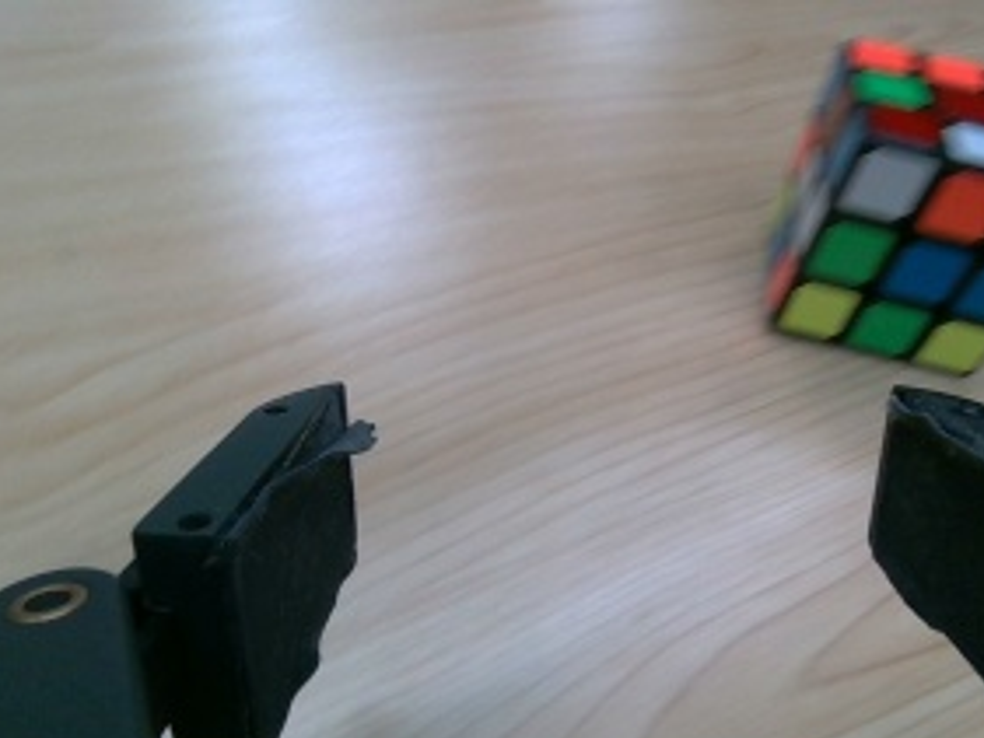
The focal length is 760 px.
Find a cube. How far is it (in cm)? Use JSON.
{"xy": [950, 190], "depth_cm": 16.8}
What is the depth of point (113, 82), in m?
0.241
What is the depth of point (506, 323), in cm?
19.4
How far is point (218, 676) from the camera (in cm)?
6.9
